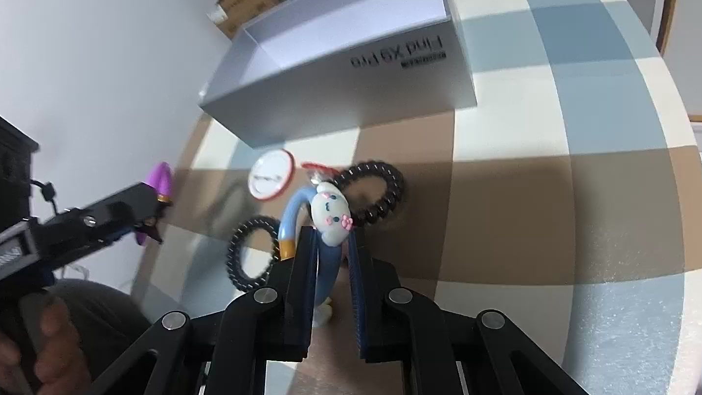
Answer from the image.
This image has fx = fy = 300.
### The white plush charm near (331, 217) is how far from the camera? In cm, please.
approx. 11.2 centimetres

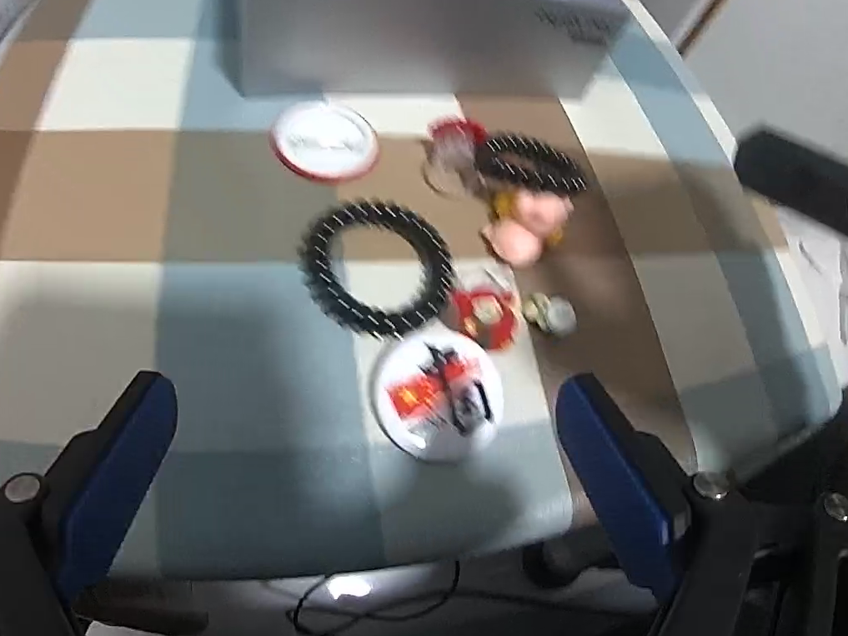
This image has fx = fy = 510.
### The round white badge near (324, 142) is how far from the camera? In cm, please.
approx. 20.5 centimetres

